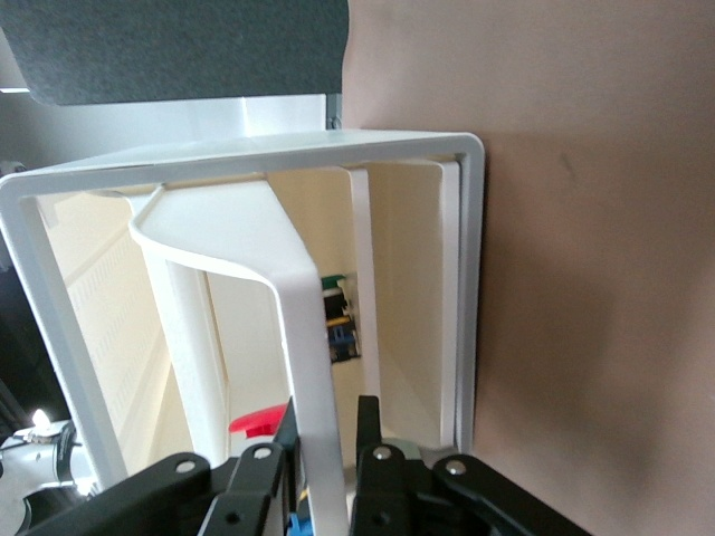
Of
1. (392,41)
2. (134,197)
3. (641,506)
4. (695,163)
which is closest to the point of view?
(695,163)

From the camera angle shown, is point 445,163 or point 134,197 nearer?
point 134,197

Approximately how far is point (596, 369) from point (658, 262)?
2.70 inches

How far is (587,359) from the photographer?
0.227 m

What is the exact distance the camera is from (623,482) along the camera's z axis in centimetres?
21.2

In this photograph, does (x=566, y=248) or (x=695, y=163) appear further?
(x=566, y=248)

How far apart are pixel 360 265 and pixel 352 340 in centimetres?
10.1

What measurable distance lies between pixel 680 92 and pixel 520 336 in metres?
0.168

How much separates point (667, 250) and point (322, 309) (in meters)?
0.145

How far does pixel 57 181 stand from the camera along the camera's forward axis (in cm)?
23.4

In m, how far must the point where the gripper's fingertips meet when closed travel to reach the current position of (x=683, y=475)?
0.149

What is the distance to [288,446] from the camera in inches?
5.00

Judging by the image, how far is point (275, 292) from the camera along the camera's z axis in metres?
0.124

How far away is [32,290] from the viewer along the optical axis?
0.804 ft

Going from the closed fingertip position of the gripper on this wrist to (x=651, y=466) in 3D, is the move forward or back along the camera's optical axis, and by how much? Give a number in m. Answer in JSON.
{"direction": "forward", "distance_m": 0.031}

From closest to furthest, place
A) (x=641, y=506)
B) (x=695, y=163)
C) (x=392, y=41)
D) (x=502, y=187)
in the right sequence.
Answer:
(x=695, y=163) < (x=641, y=506) < (x=502, y=187) < (x=392, y=41)

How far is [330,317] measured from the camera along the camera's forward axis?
1.273 ft

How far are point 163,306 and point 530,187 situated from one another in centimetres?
23.8

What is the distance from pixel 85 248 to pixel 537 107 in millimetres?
314

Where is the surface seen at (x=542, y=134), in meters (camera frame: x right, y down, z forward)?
(0.101, -0.077, 0.240)

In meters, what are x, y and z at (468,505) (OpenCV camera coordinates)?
(0.025, 0.054, 0.099)

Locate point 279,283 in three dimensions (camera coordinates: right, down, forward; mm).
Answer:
(-23, 3, 124)

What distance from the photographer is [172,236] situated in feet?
0.529

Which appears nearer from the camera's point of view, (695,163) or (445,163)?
(695,163)

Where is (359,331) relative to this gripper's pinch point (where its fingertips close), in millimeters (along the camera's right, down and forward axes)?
(9, -16, 177)

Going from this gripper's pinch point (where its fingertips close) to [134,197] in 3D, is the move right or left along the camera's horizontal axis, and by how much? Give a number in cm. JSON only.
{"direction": "left", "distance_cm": 12.2}

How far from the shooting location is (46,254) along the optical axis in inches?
9.87
